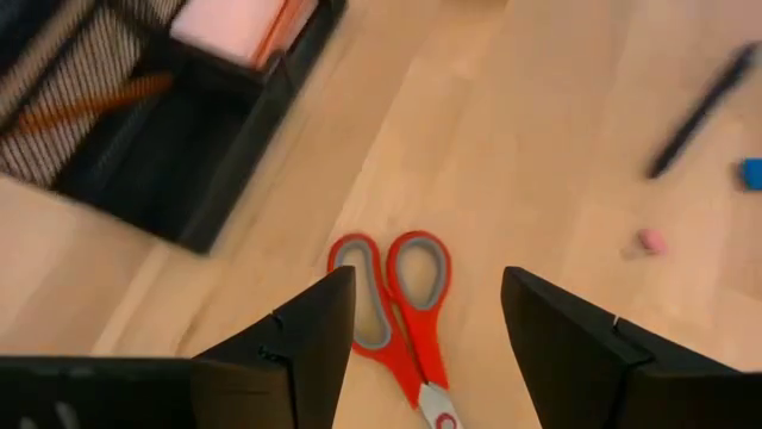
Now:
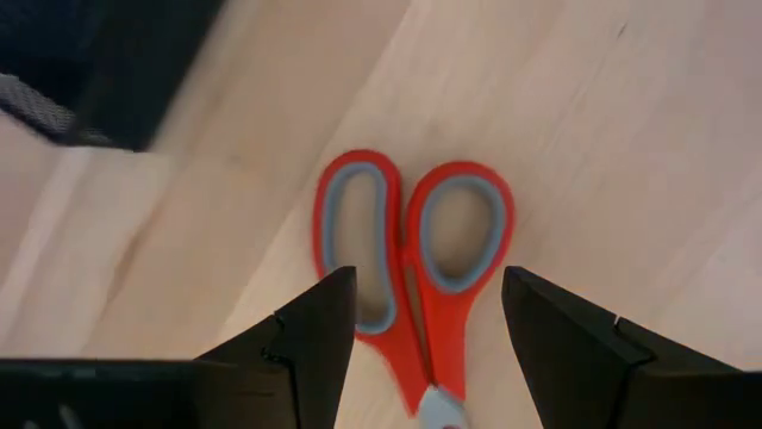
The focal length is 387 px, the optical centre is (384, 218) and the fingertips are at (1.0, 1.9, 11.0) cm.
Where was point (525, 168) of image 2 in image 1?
[451, 232]
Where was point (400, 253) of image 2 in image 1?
[386, 293]
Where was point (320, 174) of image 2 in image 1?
[329, 251]
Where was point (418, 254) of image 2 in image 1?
[398, 289]
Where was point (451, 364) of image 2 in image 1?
[434, 362]
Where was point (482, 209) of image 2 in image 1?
[431, 260]
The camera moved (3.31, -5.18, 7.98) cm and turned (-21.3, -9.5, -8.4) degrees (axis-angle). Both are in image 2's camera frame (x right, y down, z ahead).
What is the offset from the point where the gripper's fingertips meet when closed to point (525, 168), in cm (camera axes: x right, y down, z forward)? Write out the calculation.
Match in image 1: (451, 232)
Lens distortion: small
Without the rotation = (451, 232) rotated by (21.3, 9.5, 8.4) degrees = (534, 97)
Parallax in y = 97 - 168 = -71 px
Pixels from centre = 97 - 218 = -121 px
Depth = (focal length * move down - pixels from centre * move ahead) / parallax = (387 * (-5.18) - (-121) * 7.98) / (-71) = (-2004.66 - (-965.58)) / (-71) = -1039.08 / (-71) = 14.6 cm
Right of the camera = (x - centre x) * depth / focal length = (525 - 384) * 14.6 / 387 = 5.3 cm
Down from the camera = (y - centre y) * depth / focal length = (168 - 218) * 14.6 / 387 = -1.9 cm
From the fingertips = (right, down, depth) - fingertips = (5.3, -1.9, 14.6) - (1.0, 1.9, 11.0) = (4.3, -3.8, 3.6) cm
Is that point where the fingertips would close? no
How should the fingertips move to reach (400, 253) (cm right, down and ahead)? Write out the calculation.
Match in image 1: (386, 293)
Lens distortion: small
Without the rotation = (386, 293) rotated by (21.3, 9.5, 8.4) degrees = (451, 152)
Parallax in y = 152 - 253 = -101 px
Pixels from centre = 152 - 218 = -66 px
Depth = (focal length * move down - pixels from centre * move ahead) / parallax = (387 * (-5.18) - (-66) * 7.98) / (-101) = (-2004.66 - (-526.68)) / (-101) = -1477.98 / (-101) = 14.6 cm
Right of the camera = (x - centre x) * depth / focal length = (400 - 384) * 14.6 / 387 = 0.6 cm
Down from the camera = (y - centre y) * depth / focal length = (253 - 218) * 14.6 / 387 = 1.3 cm
From the fingertips = (right, down, depth) - fingertips = (0.6, 1.3, 14.6) - (1.0, 1.9, 11.0) = (-0.4, -0.6, 3.6) cm
Is that point where the fingertips would close? no
